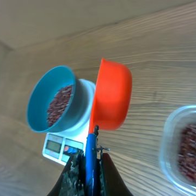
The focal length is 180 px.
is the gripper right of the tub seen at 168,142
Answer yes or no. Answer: No.
